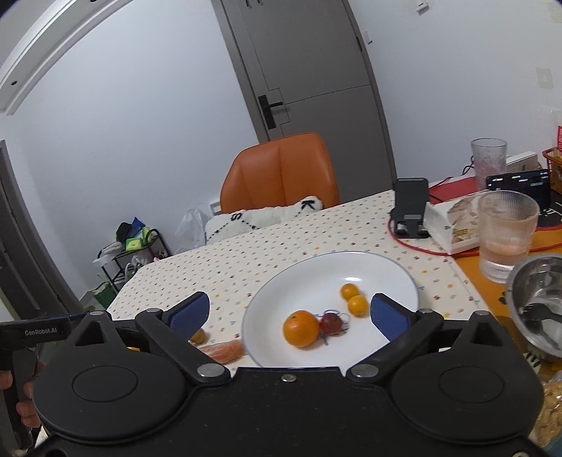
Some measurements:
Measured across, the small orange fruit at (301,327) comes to 40 mm.
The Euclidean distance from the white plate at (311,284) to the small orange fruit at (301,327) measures 98 mm.
